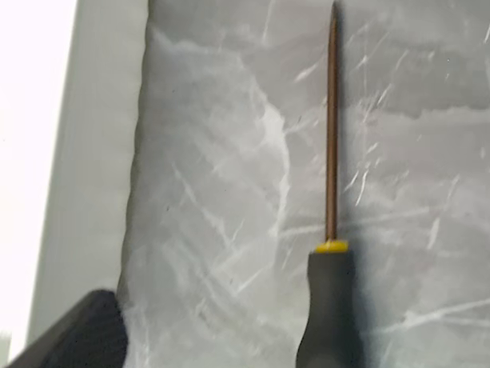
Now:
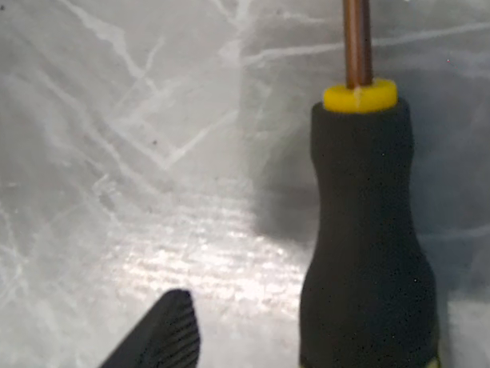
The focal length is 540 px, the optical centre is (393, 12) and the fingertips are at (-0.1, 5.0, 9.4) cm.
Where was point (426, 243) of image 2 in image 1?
[363, 336]
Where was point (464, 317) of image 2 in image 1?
out of view
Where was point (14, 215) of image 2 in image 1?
[151, 326]
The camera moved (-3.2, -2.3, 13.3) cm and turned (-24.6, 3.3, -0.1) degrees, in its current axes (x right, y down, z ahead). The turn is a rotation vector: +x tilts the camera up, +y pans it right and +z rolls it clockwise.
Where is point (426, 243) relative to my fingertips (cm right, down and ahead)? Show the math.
Same point in image 1: (363, 336)
Lens distortion: small, but non-square pixels can throw off triangulation
Depth ≈ 11.0 cm
Right of the camera ≈ 0.7 cm
Down from the camera ≈ 4.4 cm
From the fingertips = (right, down, depth) - fingertips = (0.7, 4.4, 11.0) - (-0.1, 5.0, 9.4) = (0.8, -0.6, 1.6) cm
If I closed now, would that point be between the fingertips? no
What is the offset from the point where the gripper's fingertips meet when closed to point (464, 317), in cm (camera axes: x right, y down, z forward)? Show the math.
Same point in image 1: out of view, so can't triangulate
Depth ≈ 11.1 cm
Right of the camera ≈ 1.5 cm
Down from the camera ≈ 5.9 cm
From the fingertips = (right, down, depth) - fingertips = (1.5, 5.9, 11.1) - (-0.1, 5.0, 9.4) = (1.6, 0.9, 1.7) cm
If I closed now, would that point be between the fingertips? maybe
